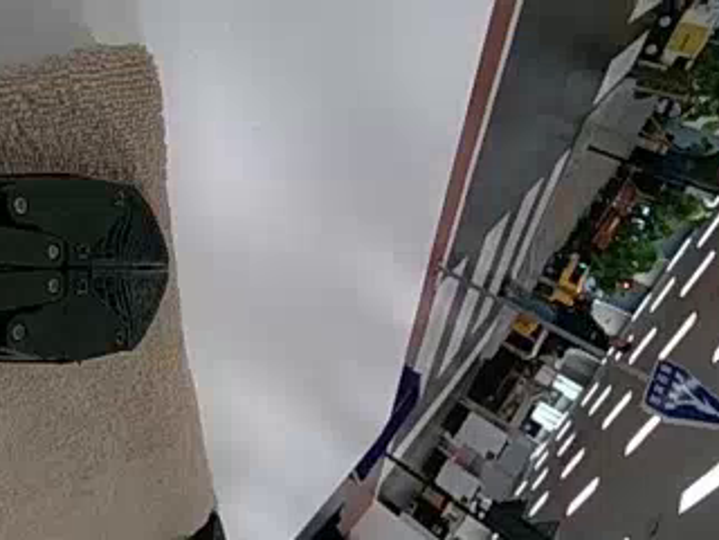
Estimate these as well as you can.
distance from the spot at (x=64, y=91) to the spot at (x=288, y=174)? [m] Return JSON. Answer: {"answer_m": 0.146}
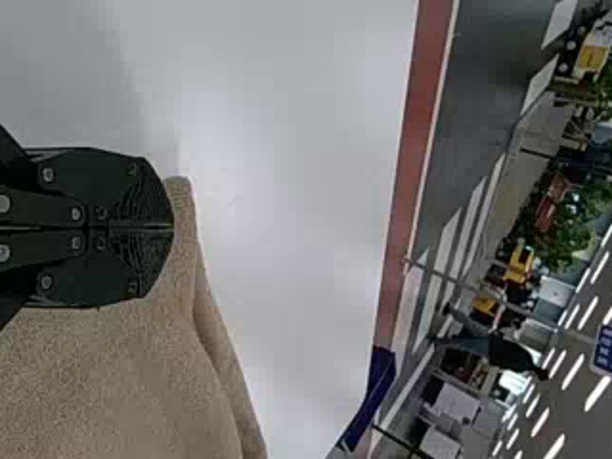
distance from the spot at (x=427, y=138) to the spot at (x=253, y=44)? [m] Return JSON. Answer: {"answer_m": 2.880}
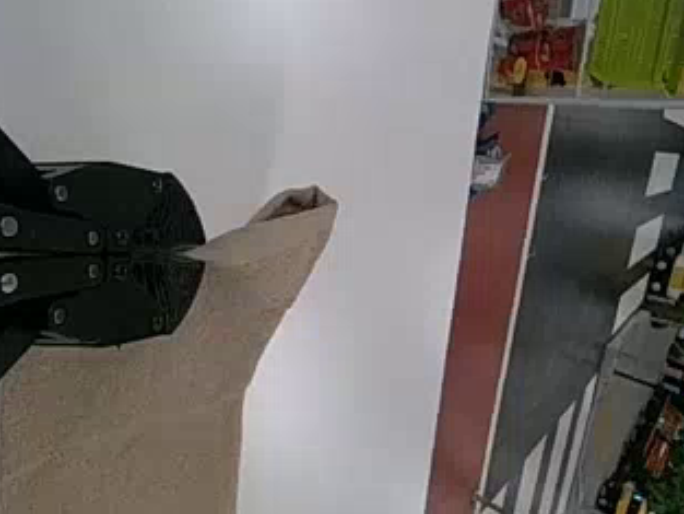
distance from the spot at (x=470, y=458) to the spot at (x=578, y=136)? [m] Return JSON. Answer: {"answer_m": 2.383}
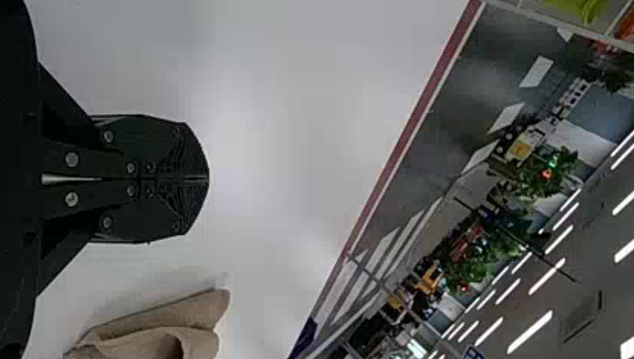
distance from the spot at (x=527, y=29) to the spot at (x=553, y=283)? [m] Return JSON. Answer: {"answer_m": 4.818}
